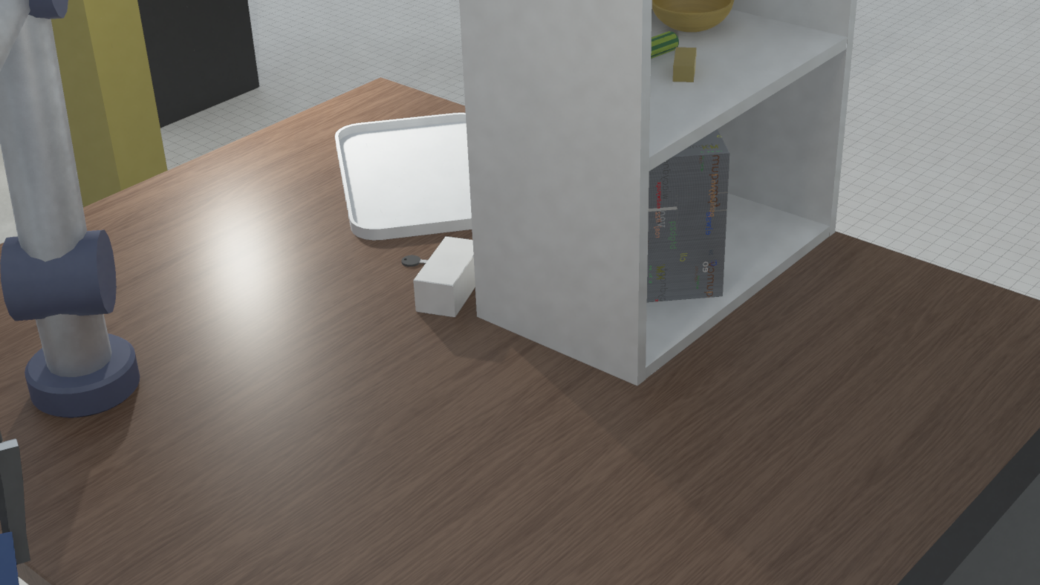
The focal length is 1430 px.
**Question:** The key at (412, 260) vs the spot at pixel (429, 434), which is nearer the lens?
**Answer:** spot at pixel (429, 434)

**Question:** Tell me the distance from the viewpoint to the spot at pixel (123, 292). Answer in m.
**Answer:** 1.57

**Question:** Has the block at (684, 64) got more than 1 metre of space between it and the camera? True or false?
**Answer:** true

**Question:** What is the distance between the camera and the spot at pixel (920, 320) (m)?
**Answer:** 1.47

